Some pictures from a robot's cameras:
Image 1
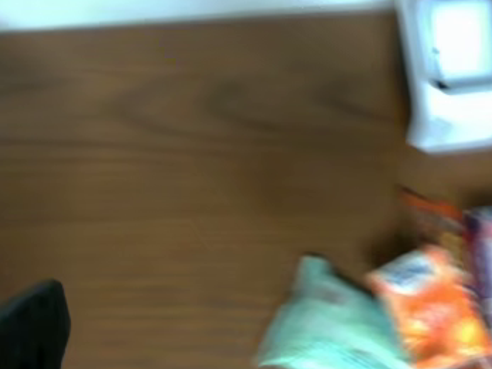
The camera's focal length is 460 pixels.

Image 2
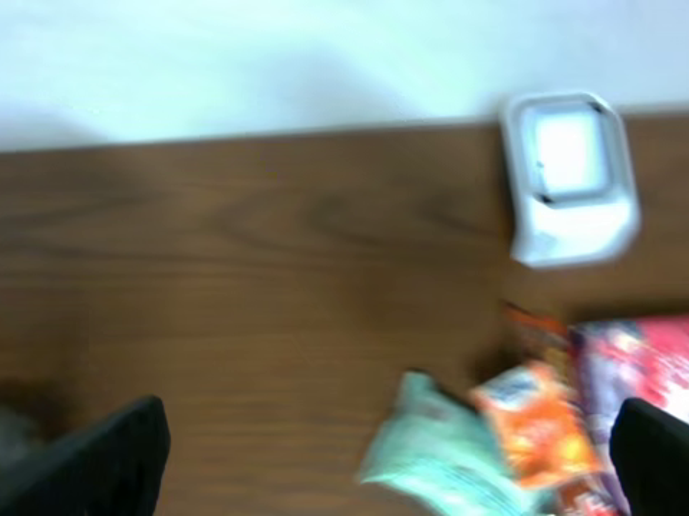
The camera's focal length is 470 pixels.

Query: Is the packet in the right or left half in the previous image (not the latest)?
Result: right
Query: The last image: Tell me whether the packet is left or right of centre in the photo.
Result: right
